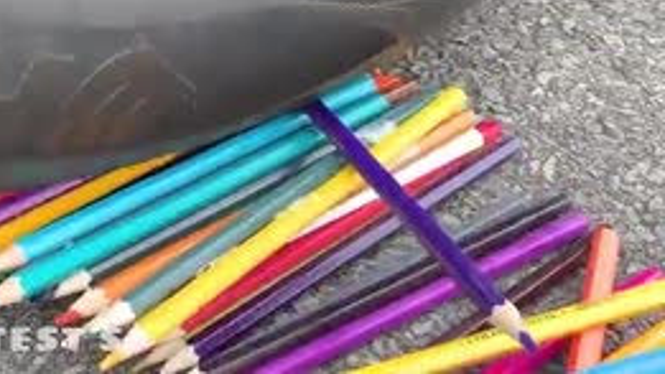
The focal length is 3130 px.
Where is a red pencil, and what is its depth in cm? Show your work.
Position in the image: (309, 250)
Opposite edges: (182, 326), (487, 146)
Apparent size = √((487 - 182)² + (326 - 146)²) = 354 px
Physical size ≈ 12.3 cm
Depth = focal length · physical size / apparent size = 3130 · 12.3 / 354 = 108.8 cm
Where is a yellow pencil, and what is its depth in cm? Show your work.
Position in the image: (281, 230)
Opposite edges: (100, 365), (462, 92)
Apparent size = √((462 - 100)² + (365 - 92)²) = 453 px
Physical size ≈ 15.5 cm
Depth = focal length · physical size / apparent size = 3130 · 15.5 / 453 = 107.1 cm
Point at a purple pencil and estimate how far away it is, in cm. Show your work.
Position in the image: (424, 227)
Opposite edges: (312, 105), (533, 347)
Apparent size = √((533 - 312)² + (347 - 105)²) = 328 px
Physical size ≈ 11.1 cm
Depth = focal length · physical size / apparent size = 3130 · 11.1 / 328 = 105.9 cm
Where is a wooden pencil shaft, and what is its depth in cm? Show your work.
Position in the image: (396, 281)
Opposite edges: (220, 362), (566, 199)
Apparent size = √((566 - 220)² + (362 - 199)²) = 382 px
Physical size ≈ 13.3 cm
Depth = focal length · physical size / apparent size = 3130 · 13.3 / 382 = 109.0 cm
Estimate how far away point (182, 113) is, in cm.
101.1
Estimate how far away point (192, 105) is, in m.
1.010
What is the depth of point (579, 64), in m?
1.211
